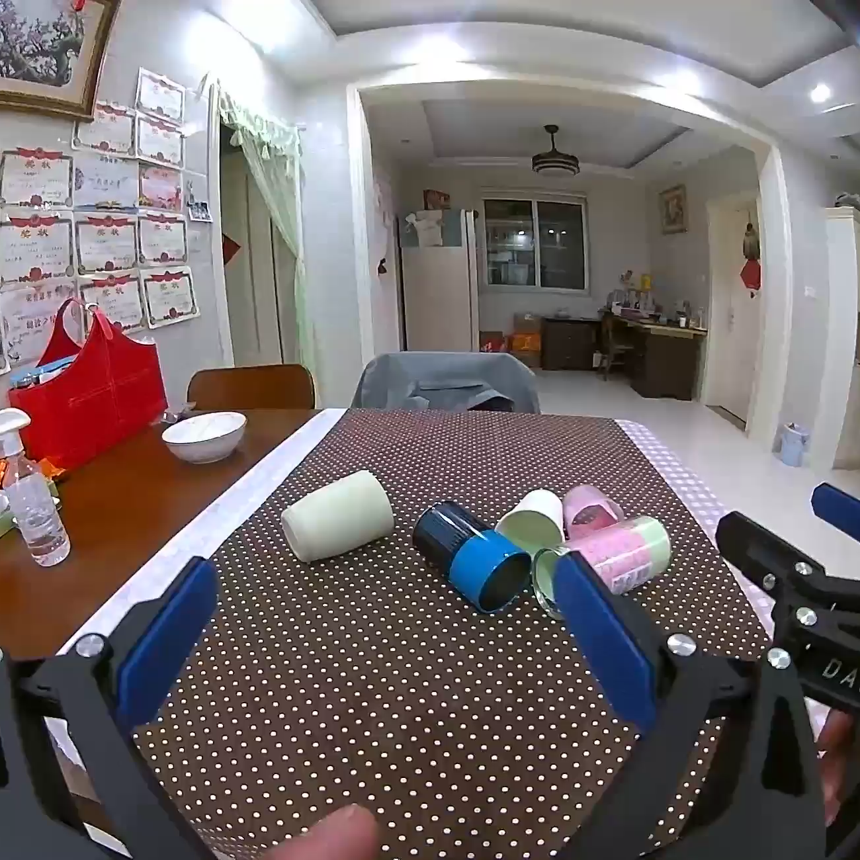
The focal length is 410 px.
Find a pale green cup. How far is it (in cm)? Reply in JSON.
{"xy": [337, 524], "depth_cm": 40.5}
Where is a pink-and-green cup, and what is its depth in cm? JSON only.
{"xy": [622, 552], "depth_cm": 30.3}
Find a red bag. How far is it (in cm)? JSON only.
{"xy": [93, 391], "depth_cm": 73.9}
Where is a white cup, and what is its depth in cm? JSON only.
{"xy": [532, 522], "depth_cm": 36.9}
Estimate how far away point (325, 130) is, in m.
2.007
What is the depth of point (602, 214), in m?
3.911
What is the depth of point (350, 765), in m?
0.204
